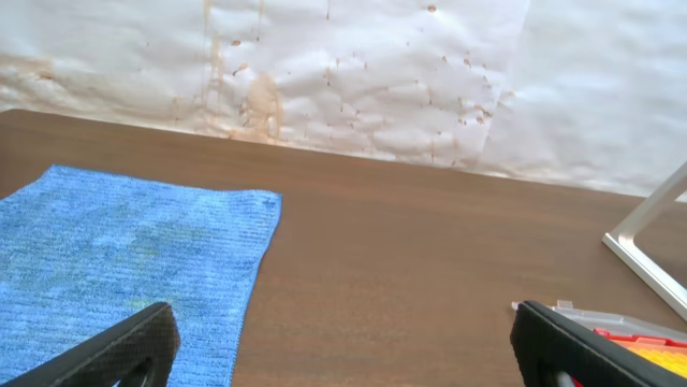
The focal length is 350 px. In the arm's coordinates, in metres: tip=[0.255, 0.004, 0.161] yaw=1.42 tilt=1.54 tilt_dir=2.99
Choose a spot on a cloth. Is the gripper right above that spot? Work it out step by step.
Cloth: at (120, 242)
Spot straight below the gripper: below the image
Error right in the image ≈ -0.210 m
Error up in the image ≈ 0.203 m
Image right, in the arm's axes = (cos(yaw), sin(yaw)) = (cos(1.42), sin(1.42)) = (0.150, 0.989)
Image up, in the arm's axes = (-sin(yaw), cos(yaw)) = (-0.989, 0.150)
Move = error right * image right + error up * image up = -0.210 * (0.150, 0.989) + 0.203 * (-0.989, 0.150) = (-0.232, -0.177) m
Goal = tip + move = (0.255, 0.004) + (-0.232, -0.177) = (0.023, -0.173) m
Distance to move = sqrt((-0.232)^2 + (-0.177)^2) = 0.292 m
Lined up (within 0.02 m)? 0.292 >= 0.02, so no
